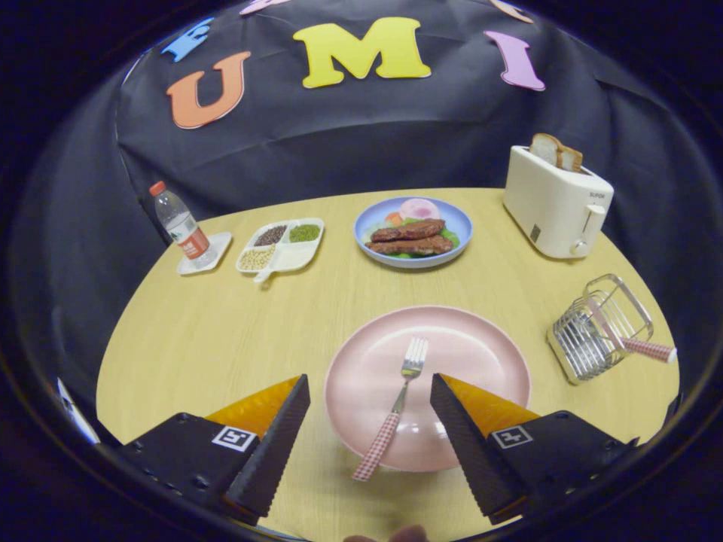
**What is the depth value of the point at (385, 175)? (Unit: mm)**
It's 617 millimeters away.

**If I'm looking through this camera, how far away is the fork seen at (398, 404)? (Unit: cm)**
Roughly 20 centimeters.

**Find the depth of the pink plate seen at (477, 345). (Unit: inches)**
It's 9 inches away.

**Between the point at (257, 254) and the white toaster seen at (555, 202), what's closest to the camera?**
I'd say the white toaster seen at (555, 202).

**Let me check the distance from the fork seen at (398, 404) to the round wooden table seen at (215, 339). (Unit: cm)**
The distance is about 27 centimeters.

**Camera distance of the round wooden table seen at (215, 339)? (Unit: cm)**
30 centimeters or so.

